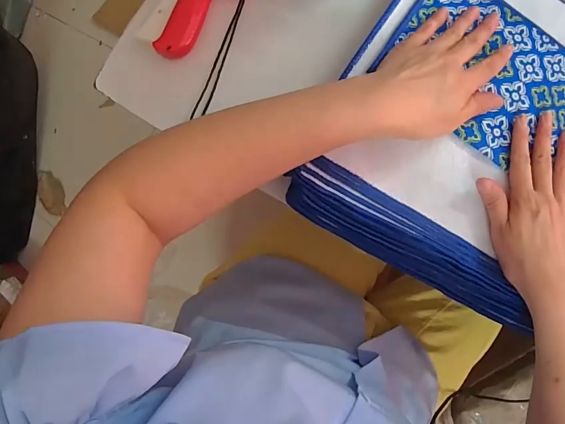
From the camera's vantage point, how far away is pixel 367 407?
10.39 inches

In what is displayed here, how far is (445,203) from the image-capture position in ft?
1.056

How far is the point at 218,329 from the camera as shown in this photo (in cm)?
41.8

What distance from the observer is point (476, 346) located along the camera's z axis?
0.505 metres

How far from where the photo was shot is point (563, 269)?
26.4cm

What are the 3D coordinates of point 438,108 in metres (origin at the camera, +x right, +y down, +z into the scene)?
(0.115, -0.077, 0.282)

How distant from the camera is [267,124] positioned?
0.884ft

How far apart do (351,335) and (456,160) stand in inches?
8.52

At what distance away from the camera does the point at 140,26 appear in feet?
1.196

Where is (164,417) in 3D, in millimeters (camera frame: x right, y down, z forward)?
(-61, 96, 173)

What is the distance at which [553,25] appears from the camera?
12.38 inches

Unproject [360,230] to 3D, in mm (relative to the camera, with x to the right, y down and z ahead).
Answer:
(62, 15, 324)

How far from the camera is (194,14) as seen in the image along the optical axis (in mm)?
356
